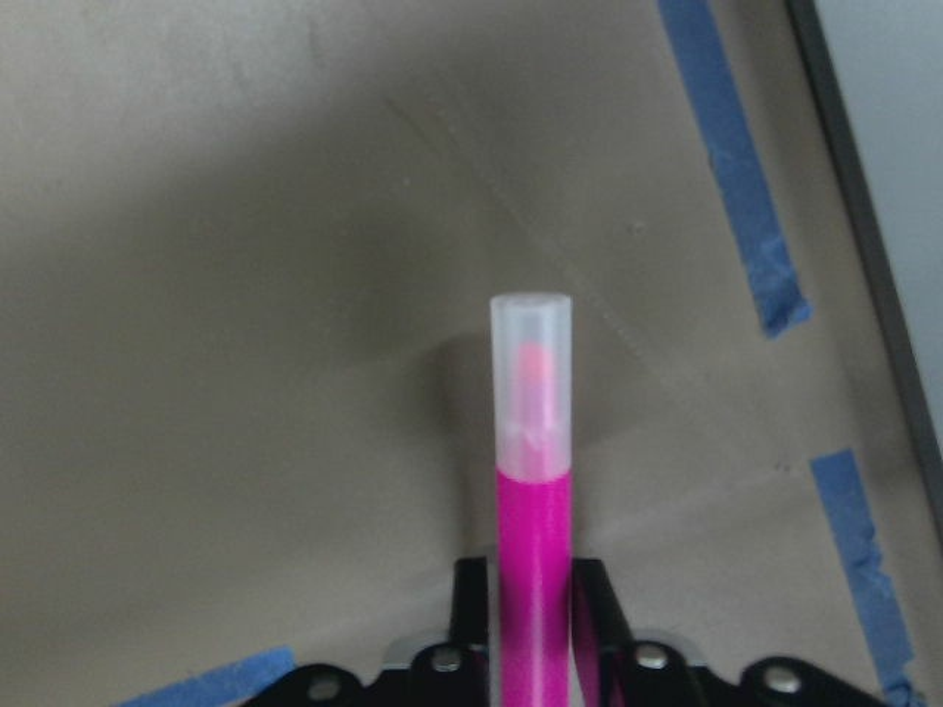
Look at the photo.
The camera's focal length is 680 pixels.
**Question:** What's the left-right and up-down distance between where the gripper is pointing and the pen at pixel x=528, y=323?
1) left: 0.2 centimetres, down: 6.6 centimetres
2) left: 0.2 centimetres, up: 6.6 centimetres
**Answer:** 2) left: 0.2 centimetres, up: 6.6 centimetres

